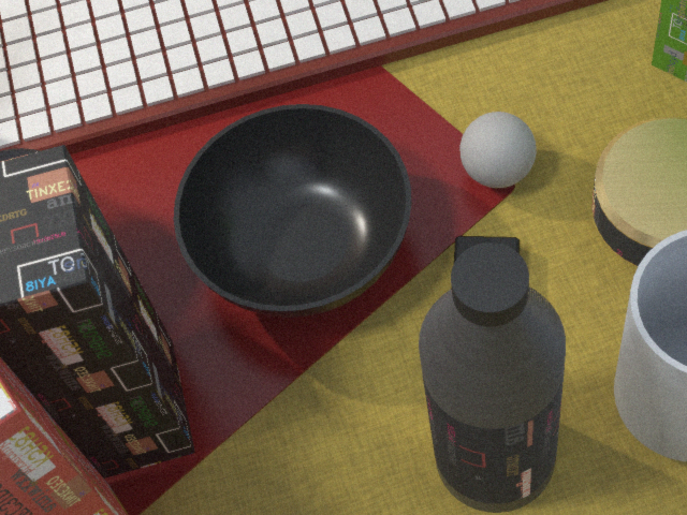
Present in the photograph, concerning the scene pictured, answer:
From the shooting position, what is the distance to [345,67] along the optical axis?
0.787 m

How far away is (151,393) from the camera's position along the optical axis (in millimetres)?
615

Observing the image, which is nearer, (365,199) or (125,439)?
(125,439)

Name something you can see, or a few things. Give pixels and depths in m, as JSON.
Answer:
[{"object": "ball", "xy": [497, 149], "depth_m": 0.711}, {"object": "bottle", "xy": [493, 381], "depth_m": 0.525}, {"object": "bowl", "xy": [293, 209], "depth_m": 0.749}]

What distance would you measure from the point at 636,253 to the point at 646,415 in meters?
0.102

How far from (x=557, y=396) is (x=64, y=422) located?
0.760ft

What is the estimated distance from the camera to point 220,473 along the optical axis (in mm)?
684

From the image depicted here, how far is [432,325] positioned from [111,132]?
12.39 inches

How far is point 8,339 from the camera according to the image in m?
0.538

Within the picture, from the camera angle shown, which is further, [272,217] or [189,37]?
[189,37]

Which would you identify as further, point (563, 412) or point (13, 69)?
point (13, 69)

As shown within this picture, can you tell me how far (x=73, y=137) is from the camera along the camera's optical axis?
78.0cm

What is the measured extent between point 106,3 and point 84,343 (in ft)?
1.090

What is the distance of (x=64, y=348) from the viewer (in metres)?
0.556

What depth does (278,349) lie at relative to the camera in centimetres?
71.3

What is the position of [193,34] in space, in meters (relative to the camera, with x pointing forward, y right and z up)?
(0.807, -0.092, 0.138)

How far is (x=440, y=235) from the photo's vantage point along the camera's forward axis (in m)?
0.735

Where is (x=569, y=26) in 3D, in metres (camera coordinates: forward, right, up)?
(0.796, 0.139, 0.142)
